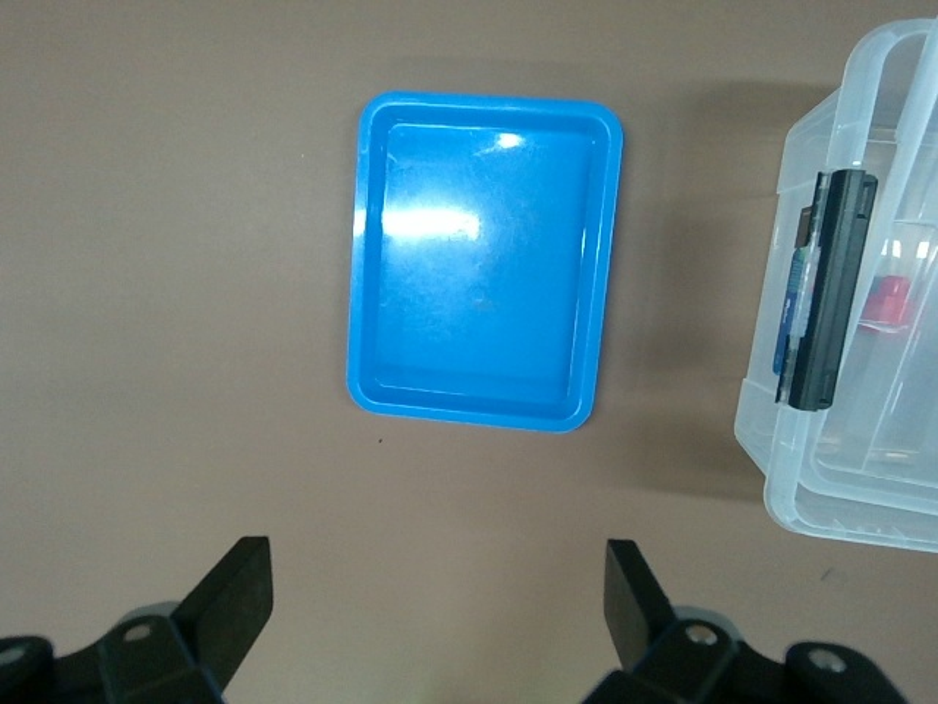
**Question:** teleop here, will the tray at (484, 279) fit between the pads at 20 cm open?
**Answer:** No

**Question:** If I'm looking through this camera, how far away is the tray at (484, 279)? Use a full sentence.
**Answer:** From the look of it, the tray at (484, 279) is 61.1 cm from the camera.

